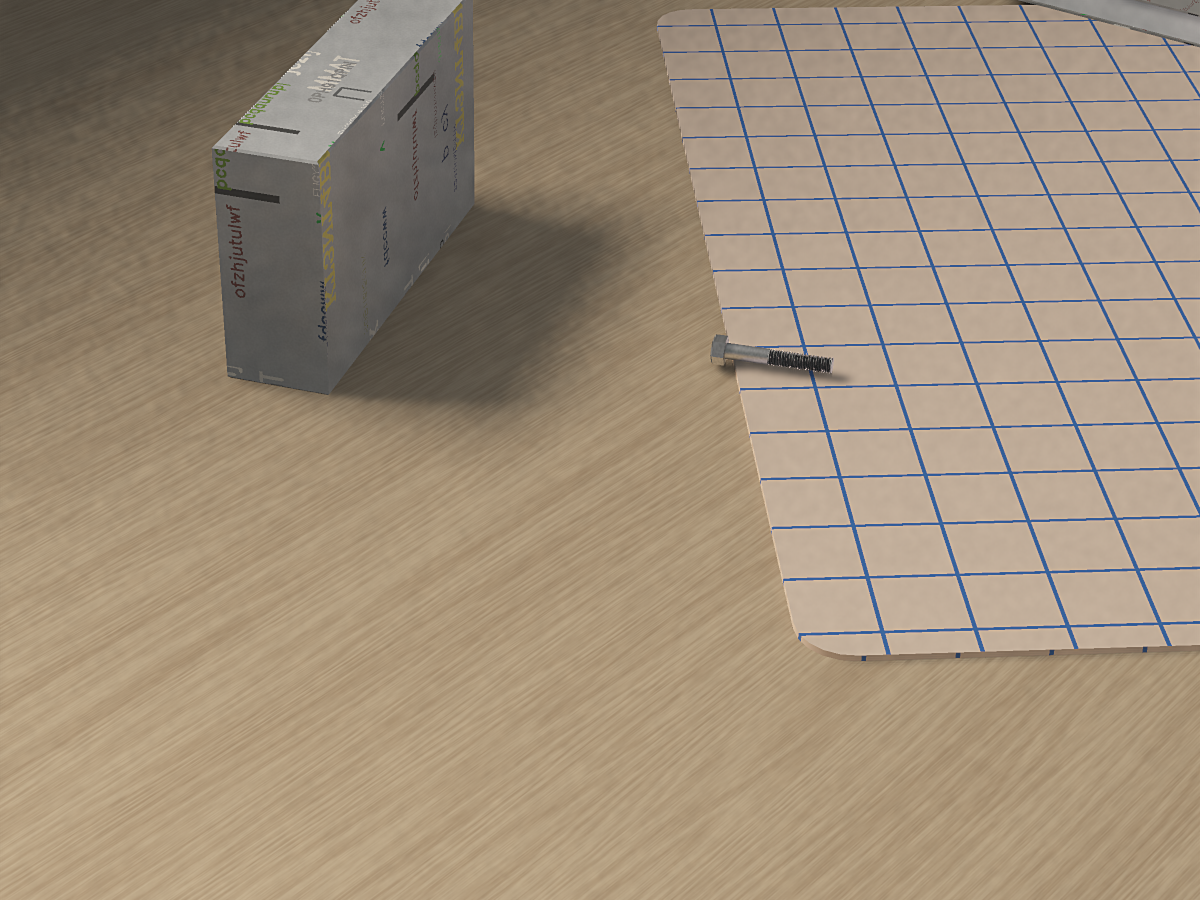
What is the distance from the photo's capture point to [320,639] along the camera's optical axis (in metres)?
0.796

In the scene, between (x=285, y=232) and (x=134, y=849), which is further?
(x=285, y=232)

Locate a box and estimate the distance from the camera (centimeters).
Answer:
[343, 188], 89.3 centimeters

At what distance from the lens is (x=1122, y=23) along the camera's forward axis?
1196mm

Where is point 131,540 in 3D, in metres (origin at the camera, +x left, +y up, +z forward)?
(0.151, -0.029, 0.839)

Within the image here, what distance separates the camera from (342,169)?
2.917 feet

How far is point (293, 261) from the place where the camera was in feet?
2.920

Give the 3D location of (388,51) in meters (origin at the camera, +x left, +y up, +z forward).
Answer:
(0.077, 0.144, 0.943)

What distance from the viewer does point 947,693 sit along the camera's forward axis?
779mm

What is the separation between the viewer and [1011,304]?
97.5 cm

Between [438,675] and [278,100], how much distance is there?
0.235 metres

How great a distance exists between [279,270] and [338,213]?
1.11 inches

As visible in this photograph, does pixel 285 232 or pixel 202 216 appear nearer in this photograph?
pixel 285 232

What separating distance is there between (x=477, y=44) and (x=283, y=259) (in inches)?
12.19

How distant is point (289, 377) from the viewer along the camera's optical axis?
0.916 m

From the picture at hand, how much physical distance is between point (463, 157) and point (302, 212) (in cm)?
14.9

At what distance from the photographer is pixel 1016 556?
83.6 centimetres

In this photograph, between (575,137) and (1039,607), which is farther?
(575,137)
